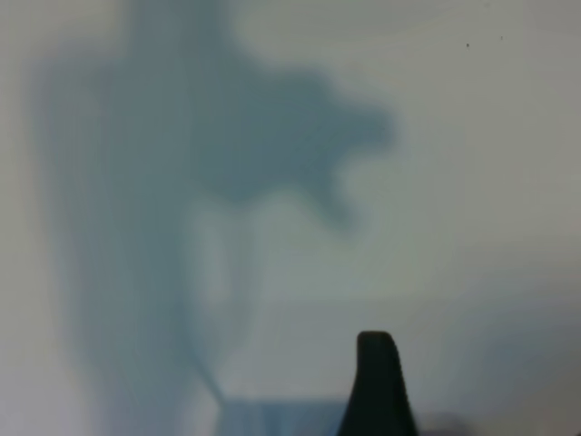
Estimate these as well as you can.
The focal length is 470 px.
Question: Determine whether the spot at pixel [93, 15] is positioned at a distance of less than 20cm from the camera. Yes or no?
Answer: no

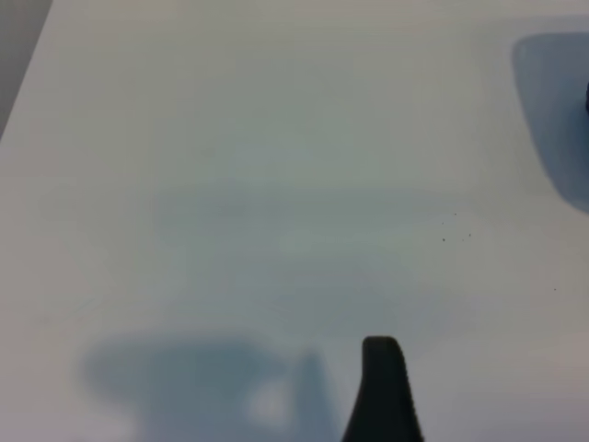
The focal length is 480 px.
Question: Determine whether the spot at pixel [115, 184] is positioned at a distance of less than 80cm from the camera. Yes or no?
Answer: yes

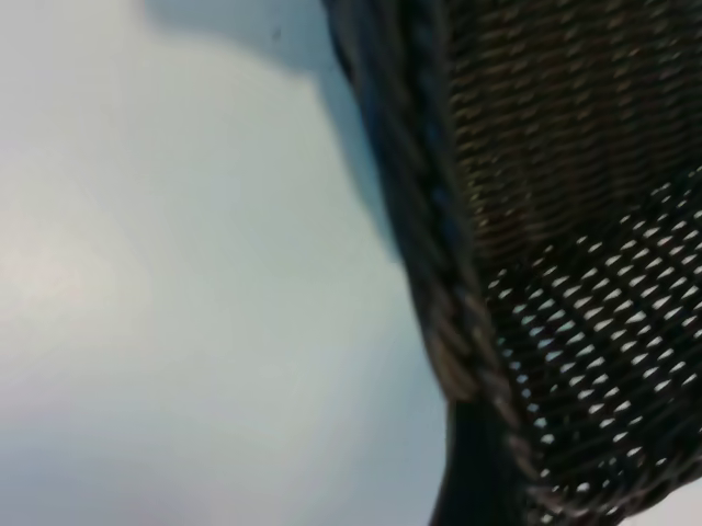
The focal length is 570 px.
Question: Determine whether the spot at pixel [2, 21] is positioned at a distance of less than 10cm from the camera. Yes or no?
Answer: no

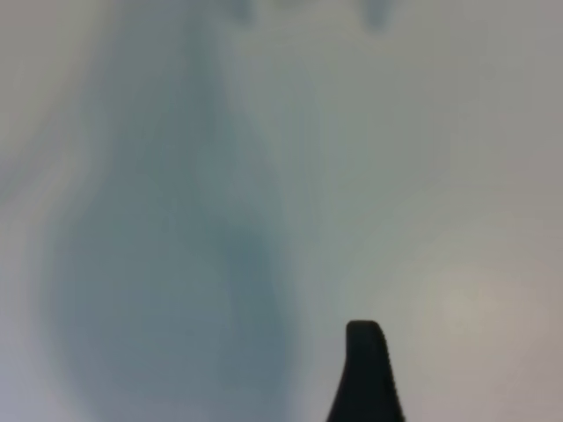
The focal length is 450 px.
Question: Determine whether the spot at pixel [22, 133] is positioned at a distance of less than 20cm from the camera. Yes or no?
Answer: no

